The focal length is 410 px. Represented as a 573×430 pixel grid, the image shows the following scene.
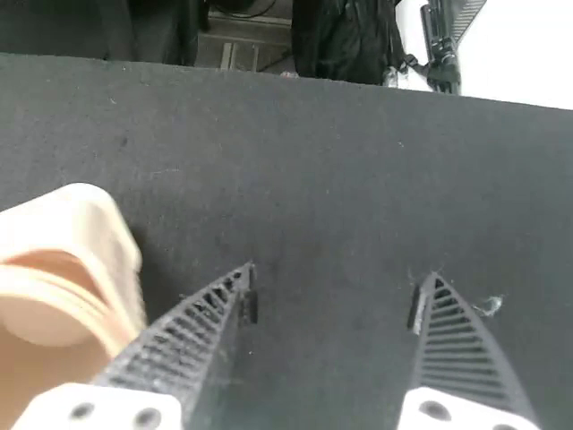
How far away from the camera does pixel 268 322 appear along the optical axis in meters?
0.27

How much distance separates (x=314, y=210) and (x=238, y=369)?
0.12m

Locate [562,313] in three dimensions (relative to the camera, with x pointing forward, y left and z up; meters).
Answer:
(0.283, -0.196, -0.073)

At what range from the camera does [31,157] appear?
29.8cm

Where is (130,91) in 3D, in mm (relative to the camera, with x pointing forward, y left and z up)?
(316, 117, 91)

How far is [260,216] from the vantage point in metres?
0.29

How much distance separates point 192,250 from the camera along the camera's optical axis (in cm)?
28.4

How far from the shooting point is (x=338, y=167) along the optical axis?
30.5 centimetres

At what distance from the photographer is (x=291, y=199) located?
0.974ft

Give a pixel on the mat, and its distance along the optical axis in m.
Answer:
(358,160), 0.307 m

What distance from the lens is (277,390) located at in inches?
10.26

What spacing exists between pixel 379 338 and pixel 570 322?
0.14 metres

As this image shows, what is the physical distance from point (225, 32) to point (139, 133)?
2.777 ft

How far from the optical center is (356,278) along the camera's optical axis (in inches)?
11.11

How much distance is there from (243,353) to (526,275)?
205 millimetres
